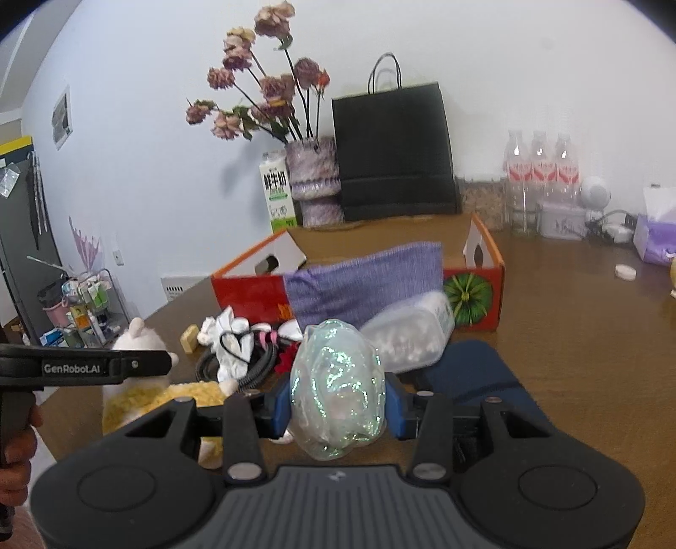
<question>how far away is point 212,159 from the camera in this shot
Options: 36.0in | 57.9in</question>
<answer>36.0in</answer>
<question>How far does point 212,159 sit from point 97,362?
Options: 62.8in | 38.9in</question>
<answer>38.9in</answer>
<question>Please identify which of point 355,102 and point 385,265 is nearest the camera.
Options: point 385,265 | point 355,102</question>
<answer>point 385,265</answer>
<question>Which would the camera see as farther away: point 378,447 or point 97,362?
Options: point 97,362 | point 378,447</question>
<answer>point 378,447</answer>
<question>Give me the depth of point 312,167.
Options: 13.5in | 6.7in | 53.8in | 26.9in</question>
<answer>26.9in</answer>
